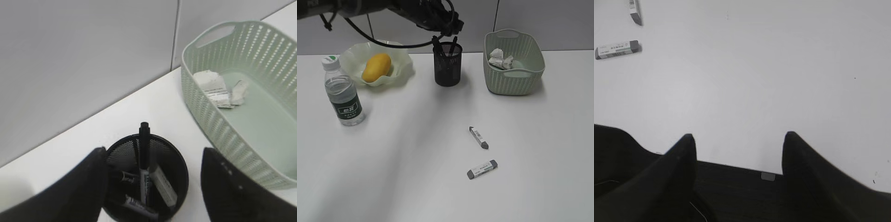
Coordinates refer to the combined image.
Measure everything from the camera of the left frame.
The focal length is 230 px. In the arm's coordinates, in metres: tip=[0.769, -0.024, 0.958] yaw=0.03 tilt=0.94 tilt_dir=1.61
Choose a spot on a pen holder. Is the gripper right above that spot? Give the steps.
Pen holder: at (179, 159)
Spot straight below the gripper: (153, 202)
Gap right in the picture ≈ 0.023 m
Gap up in the picture ≈ 0.035 m
Picture right, in the arm's axes = (cos(yaw), sin(yaw)) = (cos(0.03), sin(0.03)) = (1.000, 0.030)
Picture up, in the arm's axes = (-sin(yaw), cos(yaw)) = (-0.030, 1.000)
Move = gap right · picture right + gap up · picture up = 0.023 · (1.000, 0.030) + 0.035 · (-0.030, 1.000) = (0.022, 0.036) m
Target = tip + move = (0.769, -0.024) + (0.022, 0.036) = (0.791, 0.012) m
Length of the move = √(0.022² + 0.036²) = 0.042 m
Lined up (within 0.02 m)? 0.042 ≥ 0.02, so no
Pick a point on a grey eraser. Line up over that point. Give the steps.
Grey eraser: at (163, 185)
Spot straight below the gripper: (153, 202)
Gap right in the picture ≈ 0.009 m
Gap up in the picture ≈ 0.013 m
Picture right, in the arm's axes = (cos(yaw), sin(yaw)) = (cos(0.03), sin(0.03)) = (1.000, 0.030)
Picture up, in the arm's axes = (-sin(yaw), cos(yaw)) = (-0.030, 1.000)
Move = gap right · picture right + gap up · picture up = 0.009 · (1.000, 0.030) + 0.013 · (-0.030, 1.000) = (0.009, 0.013) m
Target = tip + move = (0.769, -0.024) + (0.009, 0.013) = (0.778, -0.011) m
Length of the move = √(0.009² + 0.013²) = 0.016 m
Already lined up (within 0.02 m)? 0.016 < 0.02, so yes
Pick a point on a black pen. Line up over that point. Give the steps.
Black pen: at (143, 157)
Spot straight below the gripper: (153, 202)
Gap right in the picture ≈ -0.009 m
Gap up in the picture ≈ 0.037 m
Picture right, in the arm's axes = (cos(yaw), sin(yaw)) = (cos(0.03), sin(0.03)) = (1.000, 0.030)
Picture up, in the arm's axes = (-sin(yaw), cos(yaw)) = (-0.030, 1.000)
Move = gap right · picture right + gap up · picture up = -0.009 · (1.000, 0.030) + 0.037 · (-0.030, 1.000) = (-0.010, 0.037) m
Target = tip + move = (0.769, -0.024) + (-0.010, 0.037) = (0.759, 0.013) m
Length of the move = √((-0.010)² + 0.037²) = 0.038 m
Already lined up (within 0.02 m)? 0.038 ≥ 0.02, so no
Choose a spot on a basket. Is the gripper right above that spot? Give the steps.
Basket: at (259, 143)
Spot straight below the gripper: (153, 202)
Gap right in the picture ≈ 0.148 m
Gap up in the picture ≈ 0.091 m
Picture right, in the arm's axes = (cos(yaw), sin(yaw)) = (cos(0.03), sin(0.03)) = (1.000, 0.030)
Picture up, in the arm's axes = (-sin(yaw), cos(yaw)) = (-0.030, 1.000)
Move = gap right · picture right + gap up · picture up = 0.148 · (1.000, 0.030) + 0.091 · (-0.030, 1.000) = (0.145, 0.095) m
Target = tip + move = (0.769, -0.024) + (0.145, 0.095) = (0.914, 0.071) m
Length of the move = √(0.145² + 0.095²) = 0.173 m
Lined up (within 0.02 m)? 0.173 ≥ 0.02, so no
